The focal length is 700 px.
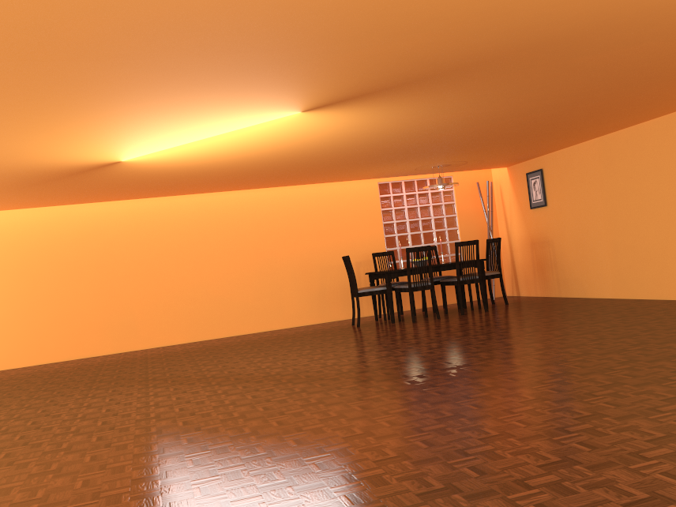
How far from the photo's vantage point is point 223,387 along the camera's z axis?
468cm

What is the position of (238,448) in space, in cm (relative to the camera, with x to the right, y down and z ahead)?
(-42, 83, 298)

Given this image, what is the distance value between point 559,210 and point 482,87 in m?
4.15

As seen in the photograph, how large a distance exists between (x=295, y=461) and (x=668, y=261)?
5103 millimetres

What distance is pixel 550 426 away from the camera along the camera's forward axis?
8.81ft

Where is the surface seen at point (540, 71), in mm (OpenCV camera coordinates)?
(1205, -1083, 4132)

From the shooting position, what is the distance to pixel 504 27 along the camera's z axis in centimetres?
321

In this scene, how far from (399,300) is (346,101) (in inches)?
180

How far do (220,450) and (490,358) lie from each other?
2.09m

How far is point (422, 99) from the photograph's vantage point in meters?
4.54

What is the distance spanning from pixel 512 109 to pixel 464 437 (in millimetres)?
3207

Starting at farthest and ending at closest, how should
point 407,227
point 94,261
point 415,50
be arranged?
1. point 407,227
2. point 94,261
3. point 415,50

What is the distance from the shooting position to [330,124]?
4.99 m

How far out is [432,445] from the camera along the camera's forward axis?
104 inches

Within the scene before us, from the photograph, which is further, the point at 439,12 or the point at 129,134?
the point at 129,134

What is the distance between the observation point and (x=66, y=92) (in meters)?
3.47

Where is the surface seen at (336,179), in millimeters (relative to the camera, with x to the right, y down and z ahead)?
(-22, -874, 8306)

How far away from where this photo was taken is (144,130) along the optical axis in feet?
14.8

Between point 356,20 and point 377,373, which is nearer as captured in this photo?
point 356,20

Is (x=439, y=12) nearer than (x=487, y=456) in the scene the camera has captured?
No

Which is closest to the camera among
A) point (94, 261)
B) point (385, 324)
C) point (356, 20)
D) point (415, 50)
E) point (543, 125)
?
point (356, 20)

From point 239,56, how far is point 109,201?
553cm

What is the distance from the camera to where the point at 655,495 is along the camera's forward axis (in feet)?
6.09
